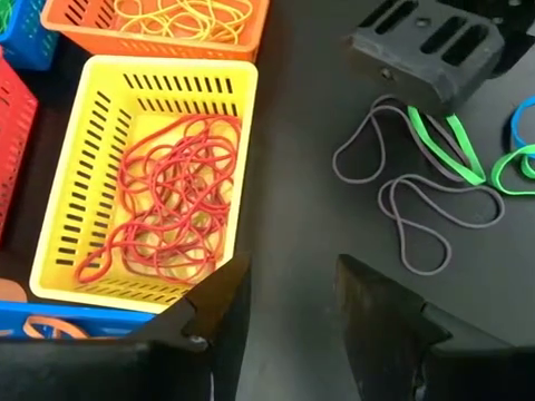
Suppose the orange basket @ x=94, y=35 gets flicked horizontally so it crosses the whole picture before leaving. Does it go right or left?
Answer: right
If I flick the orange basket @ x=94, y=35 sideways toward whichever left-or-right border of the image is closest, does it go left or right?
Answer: left
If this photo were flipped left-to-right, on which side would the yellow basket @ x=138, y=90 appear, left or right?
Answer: right
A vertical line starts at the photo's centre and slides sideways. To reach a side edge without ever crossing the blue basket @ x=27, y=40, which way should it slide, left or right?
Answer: right
